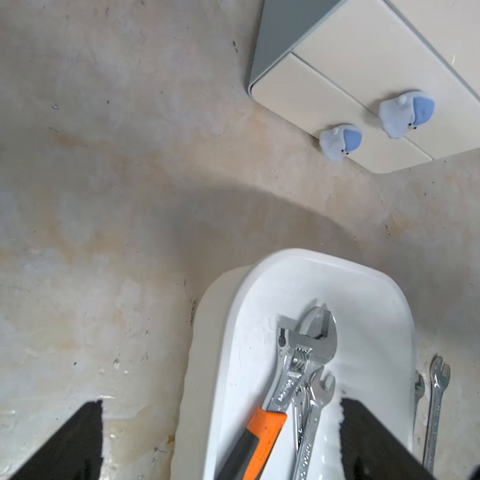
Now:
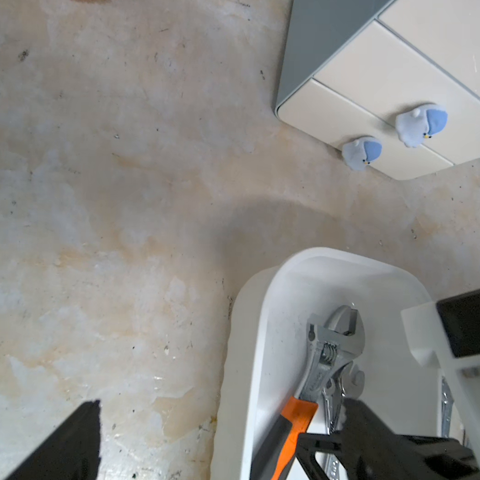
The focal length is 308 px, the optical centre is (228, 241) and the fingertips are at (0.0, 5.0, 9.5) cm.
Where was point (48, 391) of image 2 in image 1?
out of view
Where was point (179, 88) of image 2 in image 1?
[136, 53]
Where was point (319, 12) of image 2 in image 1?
out of view
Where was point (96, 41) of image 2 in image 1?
out of view
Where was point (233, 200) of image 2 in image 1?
[199, 189]
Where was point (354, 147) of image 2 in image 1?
[333, 135]
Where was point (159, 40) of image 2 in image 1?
out of view
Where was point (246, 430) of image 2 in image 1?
[209, 448]
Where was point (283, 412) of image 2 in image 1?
[250, 426]
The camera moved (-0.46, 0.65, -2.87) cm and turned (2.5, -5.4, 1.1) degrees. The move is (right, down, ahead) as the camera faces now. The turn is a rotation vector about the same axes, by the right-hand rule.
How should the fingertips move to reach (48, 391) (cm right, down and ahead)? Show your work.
In image 1: out of view, so can't triangulate
Depth by eye ≈ 18.3 cm
Right of the camera ≈ -10.7 cm
Down from the camera ≈ 8.3 cm
Offset = (right, down, depth) - fingertips = (-10.7, 8.3, 18.3) - (0.0, 5.0, 9.5) = (-10.7, 3.3, 8.8) cm
If I closed now, would that point be between the fingertips? no
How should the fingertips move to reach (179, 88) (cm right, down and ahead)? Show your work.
In image 1: (136, 53)
Lens distortion: small
Without the rotation = (136, 53) rotated by (-2.5, 5.4, -1.1) degrees = (165, 76)
Disparity in x = 165 - 179 = -14 px
Pixels from centre = 165 - 228 = -63 px
Depth = (focal length * move right - pixels from centre * move ahead) / disparity = (308 * (-0.46) - (-63) * (-2.87)) / (-14) = (-141.68 - 180.81) / (-14) = -322.49 / (-14) = 23.0 cm
Right of the camera ≈ -3.7 cm
Down from the camera ≈ -10.8 cm
Offset = (right, down, depth) - fingertips = (-3.7, -10.8, 23.0) - (0.0, 5.0, 9.5) = (-3.7, -15.8, 13.5) cm
If I closed now, would that point be between the fingertips? no
